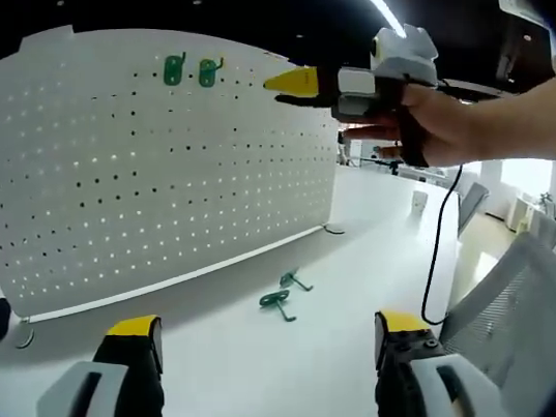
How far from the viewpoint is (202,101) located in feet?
0.88

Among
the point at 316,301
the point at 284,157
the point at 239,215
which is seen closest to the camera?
the point at 316,301

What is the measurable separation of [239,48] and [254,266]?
0.37 meters

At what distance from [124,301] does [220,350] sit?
17.0cm

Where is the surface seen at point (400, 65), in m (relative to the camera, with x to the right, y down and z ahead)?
(0.123, -0.142, 0.158)

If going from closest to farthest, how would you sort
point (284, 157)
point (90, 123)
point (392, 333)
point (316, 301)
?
point (392, 333) < point (90, 123) < point (316, 301) < point (284, 157)

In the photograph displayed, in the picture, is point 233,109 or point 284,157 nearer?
point 233,109

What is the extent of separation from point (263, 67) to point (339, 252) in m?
0.39

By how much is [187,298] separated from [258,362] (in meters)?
0.15

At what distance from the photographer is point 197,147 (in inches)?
11.18

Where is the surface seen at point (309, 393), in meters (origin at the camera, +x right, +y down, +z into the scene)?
(0.034, 0.181, 0.157)

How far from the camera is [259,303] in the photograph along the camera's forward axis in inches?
10.89

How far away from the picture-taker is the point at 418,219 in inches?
26.23

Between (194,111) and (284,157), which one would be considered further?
(284,157)

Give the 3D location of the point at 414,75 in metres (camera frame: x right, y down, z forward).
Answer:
(0.139, -0.134, 0.157)

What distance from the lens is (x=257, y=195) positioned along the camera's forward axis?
385mm

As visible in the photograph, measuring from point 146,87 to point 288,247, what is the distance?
389 mm

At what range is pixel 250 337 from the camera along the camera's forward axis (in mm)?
228

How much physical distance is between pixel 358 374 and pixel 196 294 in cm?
24.8

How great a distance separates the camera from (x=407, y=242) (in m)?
0.50

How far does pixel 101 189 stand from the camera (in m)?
0.20

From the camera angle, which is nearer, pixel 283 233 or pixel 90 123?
pixel 90 123

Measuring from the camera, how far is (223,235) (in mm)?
357
